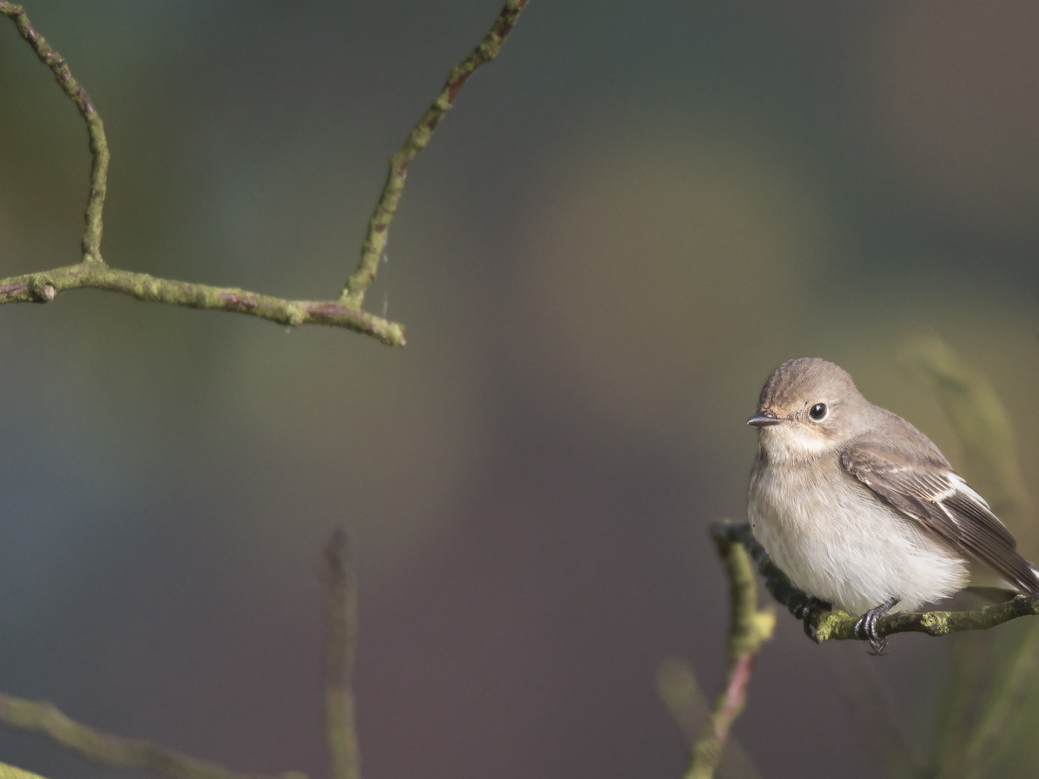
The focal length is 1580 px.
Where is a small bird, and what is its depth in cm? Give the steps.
Position in the image: (867, 501)
Edge pixels: (759, 407), (1033, 592)
Span in the image = sqrt((1033 - 759)^2 + (592 - 407)^2) = 331 px
Real span: about 9.3 cm
Depth = focal length * real span / span in the image = 1580 * 9.3 / 331 = 44.4 cm
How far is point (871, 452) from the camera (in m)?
0.453
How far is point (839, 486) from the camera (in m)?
0.446
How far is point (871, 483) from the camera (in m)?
0.446
